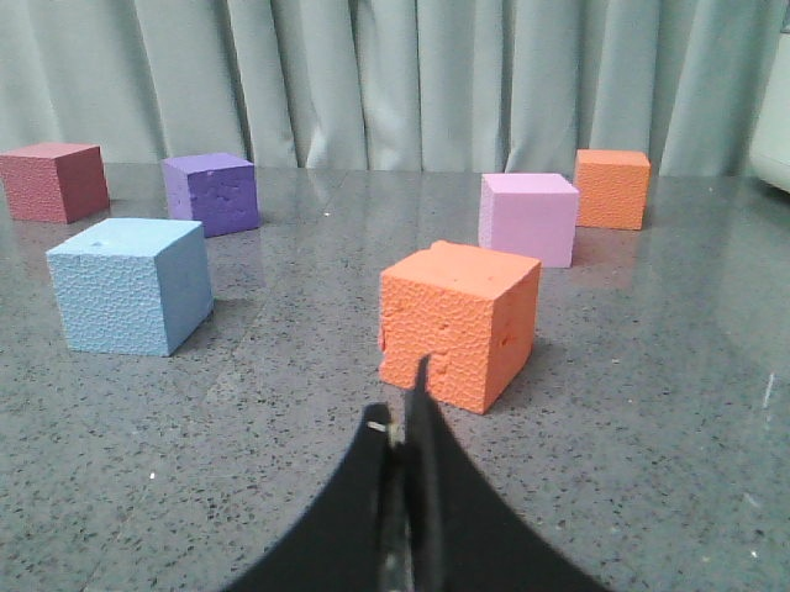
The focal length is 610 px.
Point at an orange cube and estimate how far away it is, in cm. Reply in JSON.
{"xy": [459, 302], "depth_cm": 27.3}
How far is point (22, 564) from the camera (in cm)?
20.8
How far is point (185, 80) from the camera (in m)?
0.737
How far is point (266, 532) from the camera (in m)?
0.221
